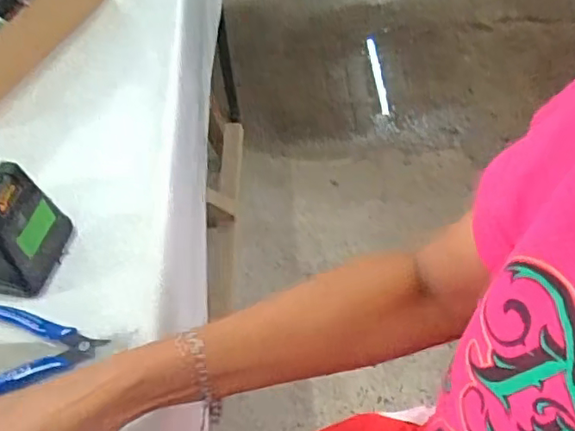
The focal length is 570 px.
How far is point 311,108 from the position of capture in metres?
1.853

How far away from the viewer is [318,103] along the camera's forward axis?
1863 mm

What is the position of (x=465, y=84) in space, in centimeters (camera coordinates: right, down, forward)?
(55.2, -39.5, 181.0)

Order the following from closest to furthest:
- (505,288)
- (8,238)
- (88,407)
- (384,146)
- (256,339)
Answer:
(505,288), (88,407), (256,339), (8,238), (384,146)

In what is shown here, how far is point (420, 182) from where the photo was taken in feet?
5.513

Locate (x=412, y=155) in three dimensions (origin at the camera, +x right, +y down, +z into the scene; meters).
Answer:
(0.355, -0.162, 1.629)

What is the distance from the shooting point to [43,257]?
463mm

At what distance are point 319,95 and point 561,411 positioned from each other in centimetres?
170.9

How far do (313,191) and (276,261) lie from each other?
0.872 ft

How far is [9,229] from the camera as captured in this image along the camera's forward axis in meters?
0.430

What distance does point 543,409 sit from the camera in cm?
22.7

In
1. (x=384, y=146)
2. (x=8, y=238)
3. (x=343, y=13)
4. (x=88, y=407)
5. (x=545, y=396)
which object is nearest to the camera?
(x=545, y=396)

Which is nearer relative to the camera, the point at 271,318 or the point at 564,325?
the point at 564,325

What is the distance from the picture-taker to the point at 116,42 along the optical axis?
2.299ft

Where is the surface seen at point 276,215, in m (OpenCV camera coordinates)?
(-0.027, 0.005, 1.537)

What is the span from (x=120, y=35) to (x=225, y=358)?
0.493 meters

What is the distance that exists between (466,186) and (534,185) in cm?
148.5

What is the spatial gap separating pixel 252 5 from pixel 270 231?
772 mm

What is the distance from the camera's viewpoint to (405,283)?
37.3cm

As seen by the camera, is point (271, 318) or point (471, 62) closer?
point (271, 318)

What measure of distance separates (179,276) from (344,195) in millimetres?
1128

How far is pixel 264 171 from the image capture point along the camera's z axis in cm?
161.1

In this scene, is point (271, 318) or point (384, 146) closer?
point (271, 318)
